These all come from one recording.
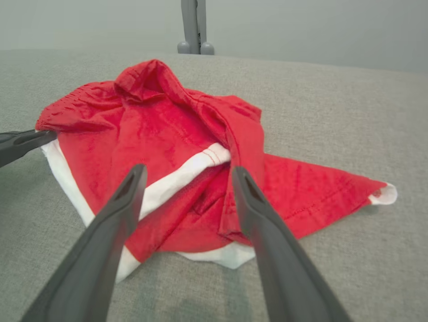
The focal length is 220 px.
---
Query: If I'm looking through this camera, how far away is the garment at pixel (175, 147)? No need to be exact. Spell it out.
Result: Six inches.
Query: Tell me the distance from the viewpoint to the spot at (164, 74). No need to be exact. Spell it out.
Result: Seven inches.
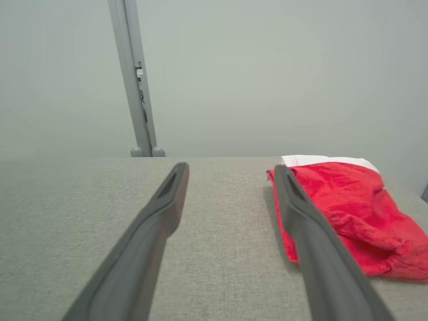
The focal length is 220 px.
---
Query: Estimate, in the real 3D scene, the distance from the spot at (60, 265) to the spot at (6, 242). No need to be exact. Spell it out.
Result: Three inches.
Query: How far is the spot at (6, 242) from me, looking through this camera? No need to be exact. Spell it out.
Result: Ten inches.
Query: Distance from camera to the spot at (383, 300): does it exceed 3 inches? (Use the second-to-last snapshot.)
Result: Yes.
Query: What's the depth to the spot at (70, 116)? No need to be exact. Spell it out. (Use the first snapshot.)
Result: Seven inches.
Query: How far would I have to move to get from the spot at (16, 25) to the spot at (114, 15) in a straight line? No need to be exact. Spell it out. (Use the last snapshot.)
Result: Ten inches.
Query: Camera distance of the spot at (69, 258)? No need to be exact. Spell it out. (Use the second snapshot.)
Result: Nine inches.
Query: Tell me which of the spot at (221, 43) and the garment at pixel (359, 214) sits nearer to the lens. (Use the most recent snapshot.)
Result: The garment at pixel (359, 214).
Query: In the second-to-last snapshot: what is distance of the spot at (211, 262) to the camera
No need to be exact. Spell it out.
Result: Six inches.
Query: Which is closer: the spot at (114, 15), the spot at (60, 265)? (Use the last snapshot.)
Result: The spot at (60, 265).
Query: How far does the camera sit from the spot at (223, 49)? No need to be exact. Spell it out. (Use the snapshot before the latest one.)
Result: Twenty-four inches.
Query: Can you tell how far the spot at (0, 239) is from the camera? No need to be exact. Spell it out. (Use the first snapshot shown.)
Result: Six inches.
